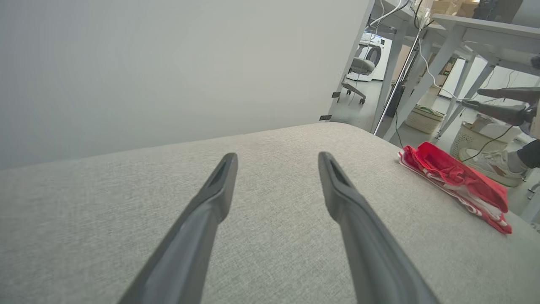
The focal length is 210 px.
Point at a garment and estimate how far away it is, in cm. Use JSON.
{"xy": [460, 181], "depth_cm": 32.6}
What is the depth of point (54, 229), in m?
0.16
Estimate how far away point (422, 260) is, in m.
0.21
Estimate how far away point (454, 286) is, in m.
0.19
